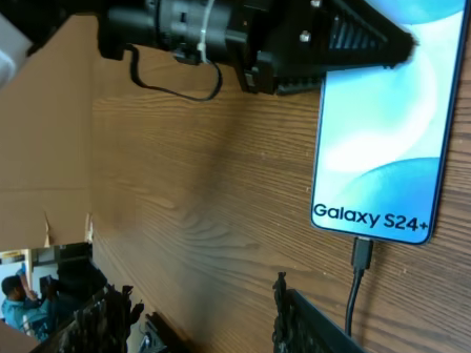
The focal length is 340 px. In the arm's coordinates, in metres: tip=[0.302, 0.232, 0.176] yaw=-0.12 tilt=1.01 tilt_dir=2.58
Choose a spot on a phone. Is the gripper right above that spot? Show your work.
Phone: pixel (386, 106)
Where the gripper would land: (466, 229)
Error right in the image ≈ -0.042 m
Error up in the image ≈ 0.076 m
Image right, in the arm's axes = (cos(yaw), sin(yaw)) = (cos(-0.12), sin(-0.12)) = (0.993, -0.120)
Image up, in the arm's axes = (-sin(yaw), cos(yaw)) = (0.120, 0.993)
Move = error right · image right + error up · image up = -0.042 · (0.993, -0.120) + 0.076 · (0.120, 0.993) = (-0.033, 0.081) m
Goal = tip + move = (0.302, 0.232) + (-0.033, 0.081) = (0.269, 0.313) m
Length of the move = √((-0.033)² + 0.081²) = 0.087 m
Lined up (within 0.02 m)? 0.087 ≥ 0.02, so no
